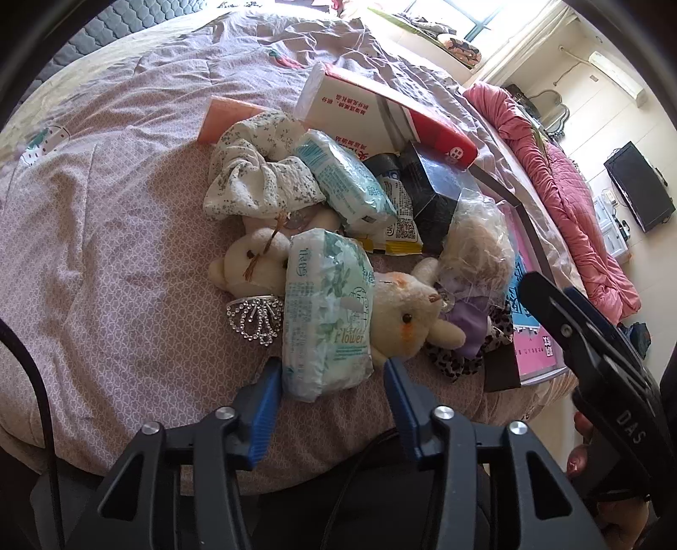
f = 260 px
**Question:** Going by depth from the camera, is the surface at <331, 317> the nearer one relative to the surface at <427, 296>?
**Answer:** yes

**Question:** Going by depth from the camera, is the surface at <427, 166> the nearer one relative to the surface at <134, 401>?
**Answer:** no

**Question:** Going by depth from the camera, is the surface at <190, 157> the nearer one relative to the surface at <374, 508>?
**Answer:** no

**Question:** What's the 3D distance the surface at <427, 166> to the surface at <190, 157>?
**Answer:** Around 0.181 metres, point to point.

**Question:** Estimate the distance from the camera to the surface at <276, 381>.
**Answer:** Estimated at 0.102 metres.

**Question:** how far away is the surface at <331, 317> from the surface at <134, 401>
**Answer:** About 0.109 metres apart.

